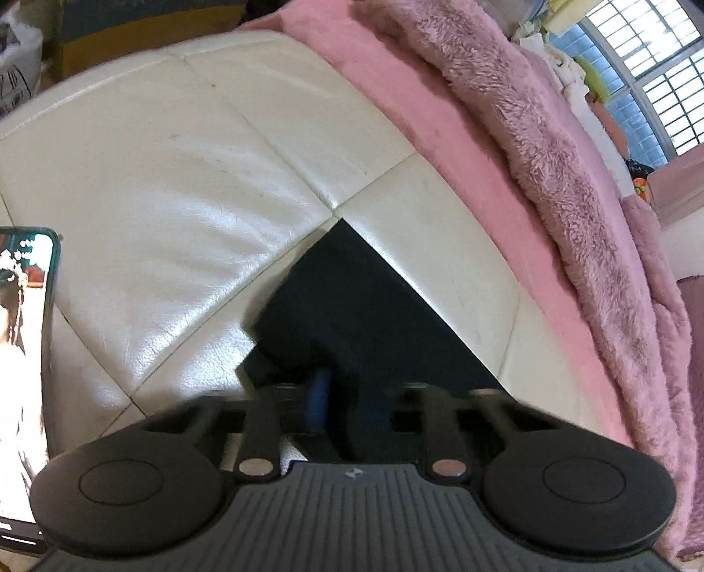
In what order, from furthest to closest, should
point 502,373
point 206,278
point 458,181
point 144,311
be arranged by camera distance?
point 458,181 > point 502,373 > point 206,278 > point 144,311

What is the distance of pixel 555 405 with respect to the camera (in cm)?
31.4

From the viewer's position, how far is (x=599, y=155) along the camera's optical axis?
1.371 meters

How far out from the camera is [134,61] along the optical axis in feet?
0.545

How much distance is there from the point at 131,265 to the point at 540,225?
1.398ft

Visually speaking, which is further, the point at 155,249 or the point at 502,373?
the point at 502,373

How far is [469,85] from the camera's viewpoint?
11.92 inches

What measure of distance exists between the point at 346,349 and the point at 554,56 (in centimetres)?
225.2

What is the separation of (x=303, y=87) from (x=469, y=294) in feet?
0.800

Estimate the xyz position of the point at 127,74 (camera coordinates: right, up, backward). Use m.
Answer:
(-0.171, 0.167, -0.160)

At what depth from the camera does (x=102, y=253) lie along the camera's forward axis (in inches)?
5.06

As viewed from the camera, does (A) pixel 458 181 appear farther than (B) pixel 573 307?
No

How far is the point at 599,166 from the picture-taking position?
1.121 meters

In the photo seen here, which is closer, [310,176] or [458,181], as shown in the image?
[310,176]

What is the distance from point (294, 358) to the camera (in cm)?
16.0

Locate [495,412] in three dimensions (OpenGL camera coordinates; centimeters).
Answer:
(4.0, -3.3, -8.2)

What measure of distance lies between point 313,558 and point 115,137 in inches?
8.92

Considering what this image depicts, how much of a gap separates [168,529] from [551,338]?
1.396ft

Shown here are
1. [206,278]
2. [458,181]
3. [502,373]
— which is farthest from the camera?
[458,181]

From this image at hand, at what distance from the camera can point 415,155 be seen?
0.315 metres

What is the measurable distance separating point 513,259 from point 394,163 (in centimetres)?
18.6

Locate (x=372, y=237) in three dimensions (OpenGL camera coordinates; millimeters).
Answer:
(14, 41, -235)

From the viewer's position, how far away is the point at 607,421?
0.413 meters
